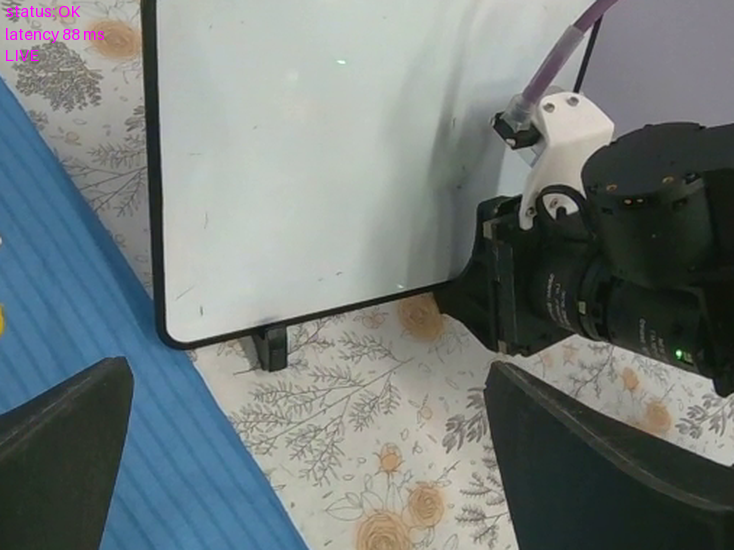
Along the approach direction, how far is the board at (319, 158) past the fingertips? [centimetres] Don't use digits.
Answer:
twenty-one centimetres
